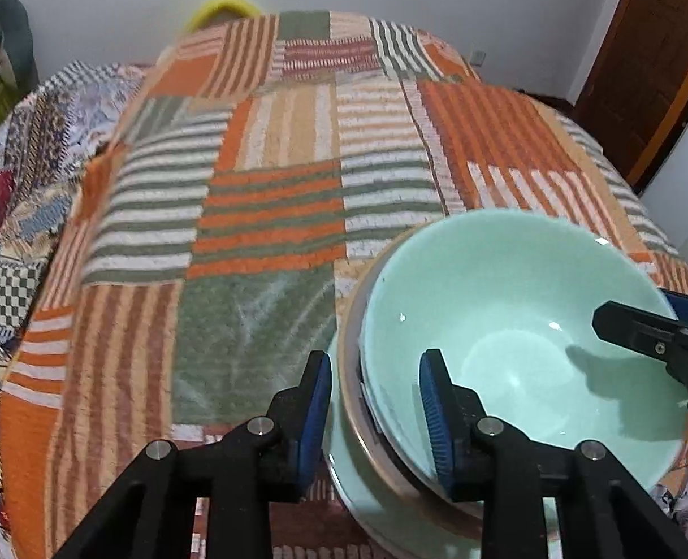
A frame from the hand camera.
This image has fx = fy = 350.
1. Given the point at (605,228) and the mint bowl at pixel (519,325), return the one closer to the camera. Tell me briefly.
The mint bowl at pixel (519,325), I think.
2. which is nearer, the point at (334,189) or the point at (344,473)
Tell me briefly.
The point at (344,473).
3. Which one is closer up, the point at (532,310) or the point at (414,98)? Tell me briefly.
The point at (532,310), it seems.
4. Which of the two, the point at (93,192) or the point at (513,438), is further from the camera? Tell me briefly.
My answer is the point at (93,192).
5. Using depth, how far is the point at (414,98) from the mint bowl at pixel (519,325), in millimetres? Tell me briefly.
I'd say 298 mm.
